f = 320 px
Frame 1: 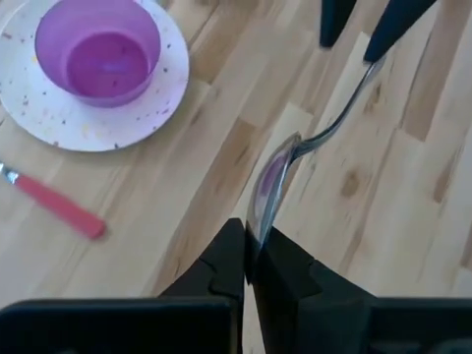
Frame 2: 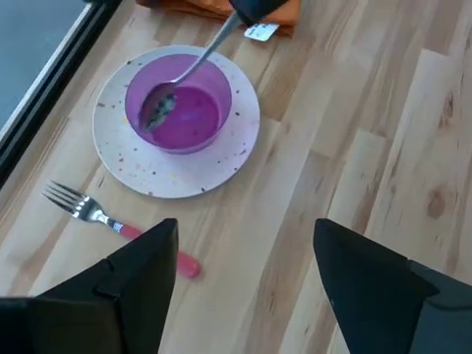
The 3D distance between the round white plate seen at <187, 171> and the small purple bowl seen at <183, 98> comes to 9.2 cm.
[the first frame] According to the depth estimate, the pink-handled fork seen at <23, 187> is 29.7 cm from the camera.
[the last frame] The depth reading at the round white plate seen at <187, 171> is 36.3 cm.
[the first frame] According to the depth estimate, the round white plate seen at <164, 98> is 34.0 cm from the camera.
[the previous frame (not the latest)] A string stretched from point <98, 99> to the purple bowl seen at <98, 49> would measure 7.0 cm.
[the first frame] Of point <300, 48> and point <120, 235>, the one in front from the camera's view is point <120, 235>.
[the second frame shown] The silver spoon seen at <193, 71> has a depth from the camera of 36.6 cm.
